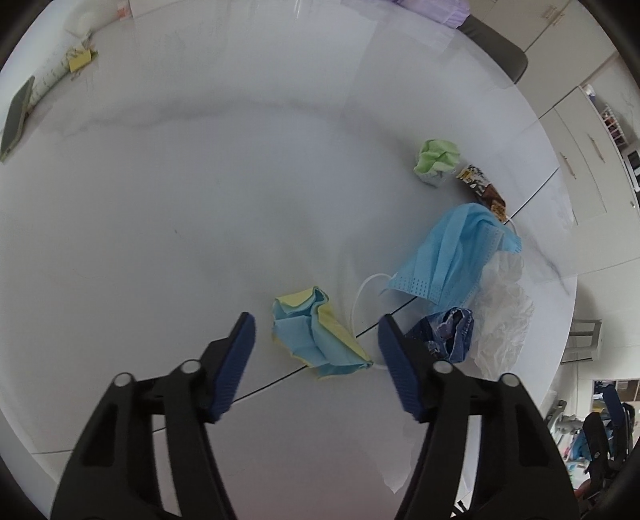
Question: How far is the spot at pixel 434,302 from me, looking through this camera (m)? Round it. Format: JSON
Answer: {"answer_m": 0.13}

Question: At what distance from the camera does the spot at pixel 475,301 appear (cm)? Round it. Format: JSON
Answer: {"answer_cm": 15}

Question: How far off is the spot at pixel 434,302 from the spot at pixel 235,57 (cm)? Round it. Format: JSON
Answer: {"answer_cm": 29}

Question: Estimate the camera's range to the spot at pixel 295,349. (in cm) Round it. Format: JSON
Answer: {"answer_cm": 12}

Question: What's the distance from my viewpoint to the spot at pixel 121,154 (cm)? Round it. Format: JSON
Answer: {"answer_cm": 14}

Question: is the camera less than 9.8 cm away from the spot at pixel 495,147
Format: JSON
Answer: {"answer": false}

